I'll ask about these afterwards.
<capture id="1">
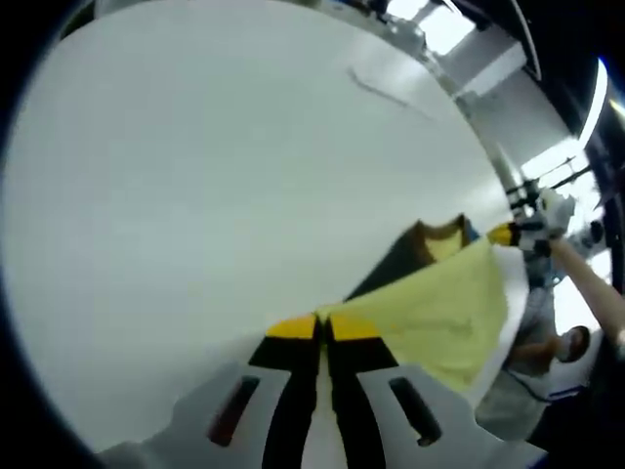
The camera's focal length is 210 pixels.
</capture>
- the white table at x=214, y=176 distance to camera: 12 centimeters
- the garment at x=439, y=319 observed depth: 16 centimeters
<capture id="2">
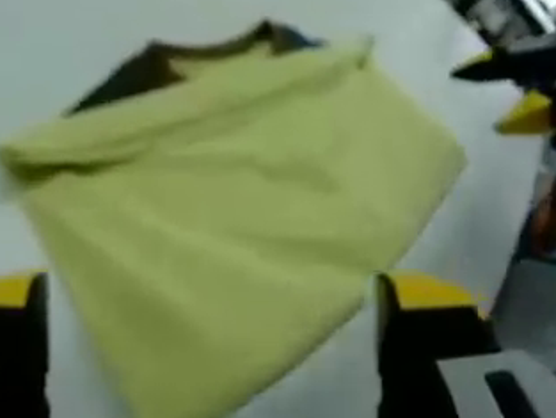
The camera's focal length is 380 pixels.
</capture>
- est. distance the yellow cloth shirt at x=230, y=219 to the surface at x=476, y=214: 28 centimeters
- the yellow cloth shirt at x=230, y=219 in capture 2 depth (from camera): 22 centimeters
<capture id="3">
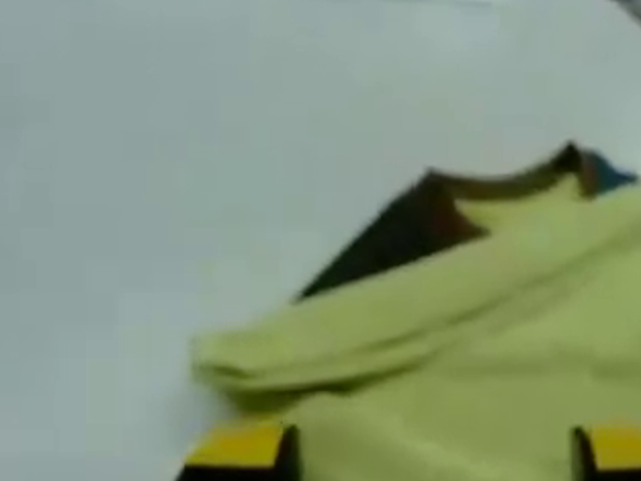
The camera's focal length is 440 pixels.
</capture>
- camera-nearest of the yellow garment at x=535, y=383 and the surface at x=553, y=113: The yellow garment at x=535, y=383
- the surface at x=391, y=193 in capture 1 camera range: 20 centimeters
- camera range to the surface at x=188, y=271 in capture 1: 10 centimeters
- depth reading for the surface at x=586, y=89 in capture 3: 34 centimeters
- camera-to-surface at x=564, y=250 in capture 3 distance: 19 centimeters
